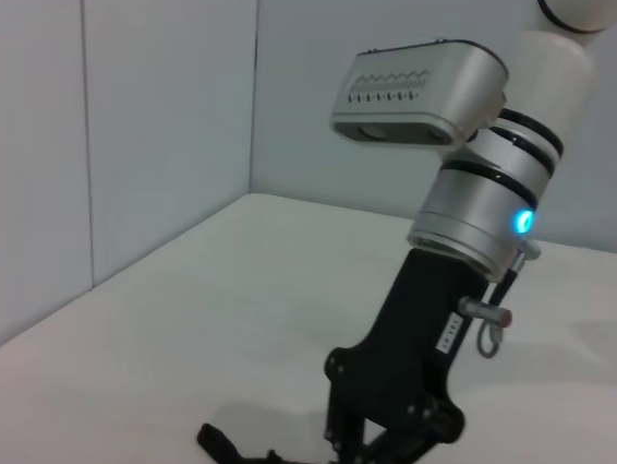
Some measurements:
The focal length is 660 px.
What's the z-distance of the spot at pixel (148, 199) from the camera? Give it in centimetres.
Close to 72.4 cm.
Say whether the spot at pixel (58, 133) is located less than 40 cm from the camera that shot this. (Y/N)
N.
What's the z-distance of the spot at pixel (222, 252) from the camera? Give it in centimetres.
76.7 cm.
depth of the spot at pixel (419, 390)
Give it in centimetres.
I'd estimate 34.3 cm.
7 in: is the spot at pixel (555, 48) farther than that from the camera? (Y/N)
Y.
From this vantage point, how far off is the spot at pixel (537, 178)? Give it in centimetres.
Around 36.3 cm.
